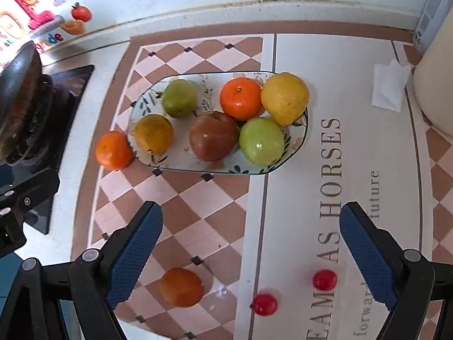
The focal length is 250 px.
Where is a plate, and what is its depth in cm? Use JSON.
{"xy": [180, 156], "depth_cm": 34.3}
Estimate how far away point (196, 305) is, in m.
0.270
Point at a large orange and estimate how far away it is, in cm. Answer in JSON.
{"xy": [239, 98], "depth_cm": 31.6}
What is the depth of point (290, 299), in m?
0.259
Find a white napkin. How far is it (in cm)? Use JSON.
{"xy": [391, 78], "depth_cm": 32.5}
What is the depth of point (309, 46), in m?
0.398
